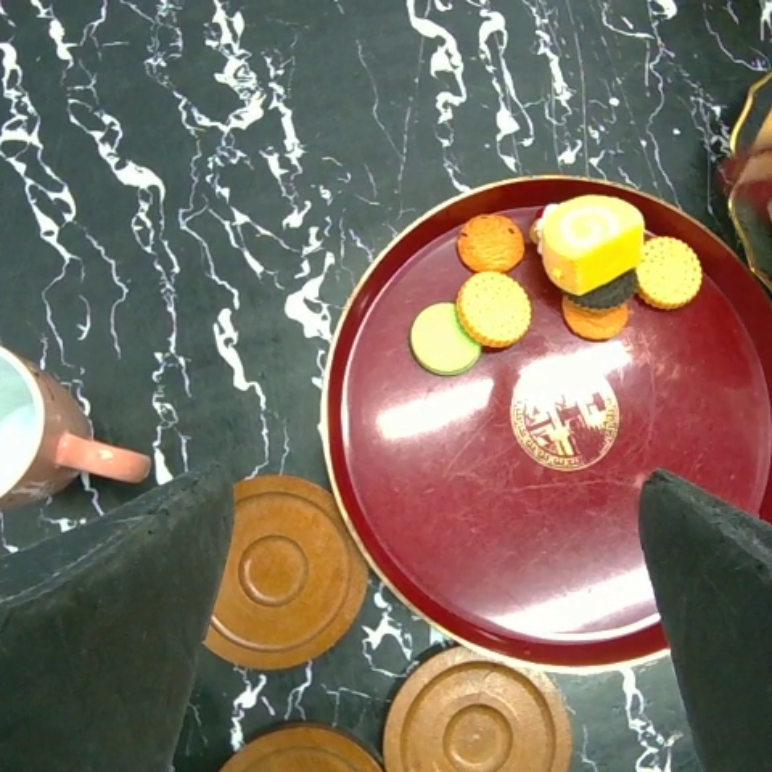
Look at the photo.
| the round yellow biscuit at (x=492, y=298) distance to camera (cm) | 43.1 |
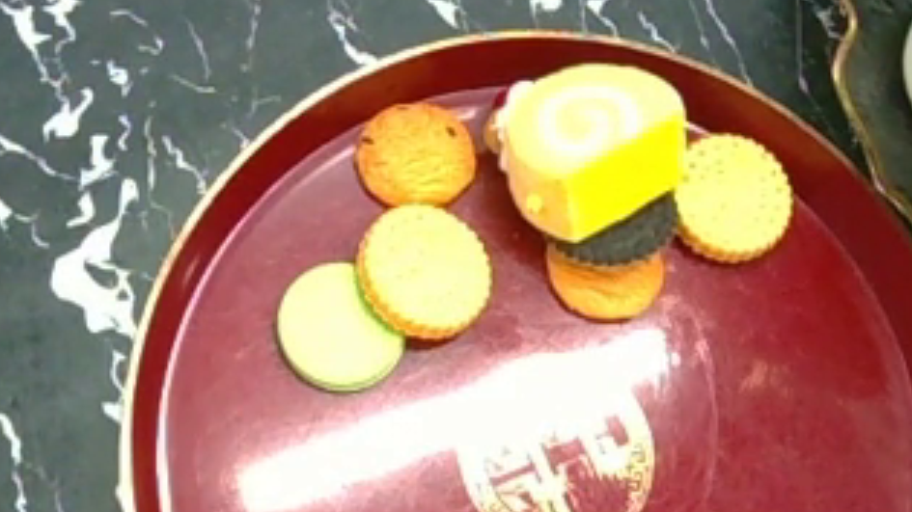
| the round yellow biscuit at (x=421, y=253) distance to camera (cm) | 43.5 |
